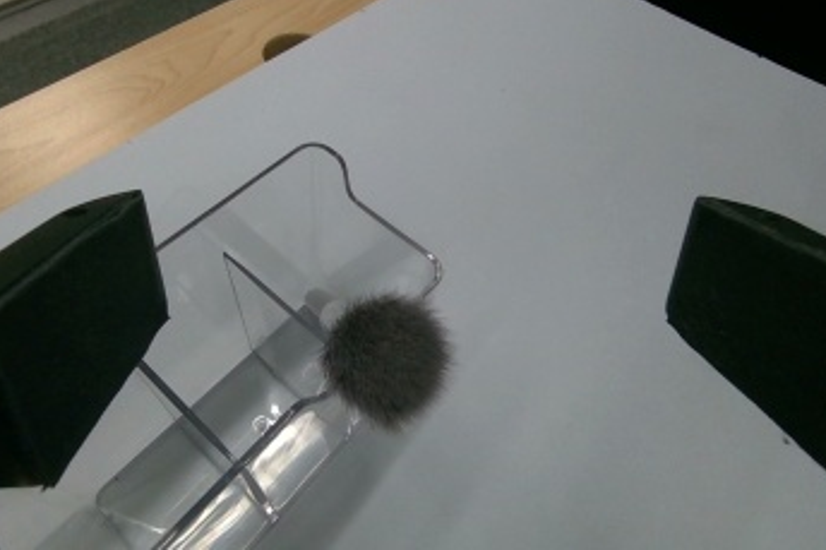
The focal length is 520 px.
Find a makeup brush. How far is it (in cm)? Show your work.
Location: (387, 347)
Edges: (383, 296), (389, 428)
Size in pixels = sqrt((389 - 383)^2 + (428 - 296)^2) = 132 px
Actual size: about 2.7 cm
Depth = focal length * actual size / size in pixels = 520 * 2.7 / 132 = 10.6 cm
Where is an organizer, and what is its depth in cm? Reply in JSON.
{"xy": [226, 423], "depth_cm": 21.5}
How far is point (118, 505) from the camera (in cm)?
19.5
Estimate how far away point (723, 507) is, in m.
0.214
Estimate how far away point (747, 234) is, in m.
0.072
